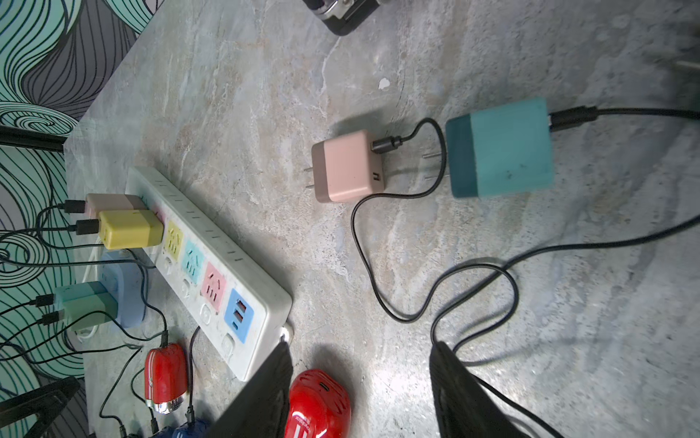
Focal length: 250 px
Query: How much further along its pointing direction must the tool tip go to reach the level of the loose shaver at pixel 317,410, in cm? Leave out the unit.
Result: 3.8
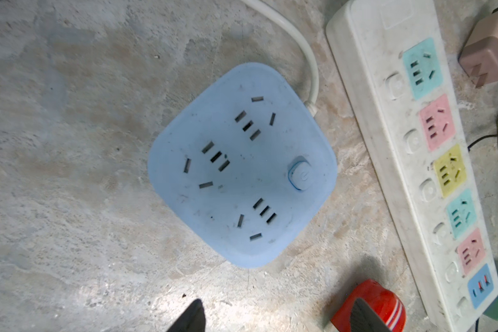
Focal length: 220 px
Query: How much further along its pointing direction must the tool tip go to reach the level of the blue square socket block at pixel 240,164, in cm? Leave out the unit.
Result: 5.4
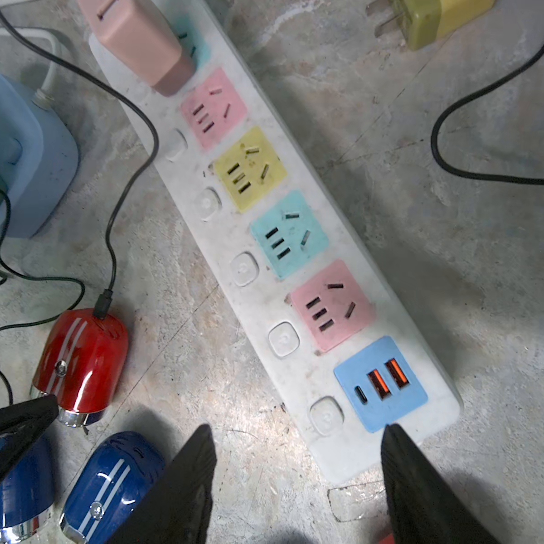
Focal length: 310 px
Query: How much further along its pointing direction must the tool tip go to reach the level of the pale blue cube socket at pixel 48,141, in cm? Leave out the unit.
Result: 16.9
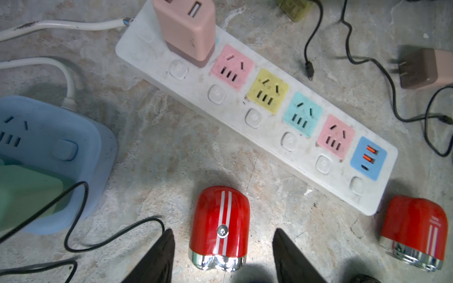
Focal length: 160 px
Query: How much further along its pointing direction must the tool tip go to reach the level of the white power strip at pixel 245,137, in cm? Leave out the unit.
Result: 8.1
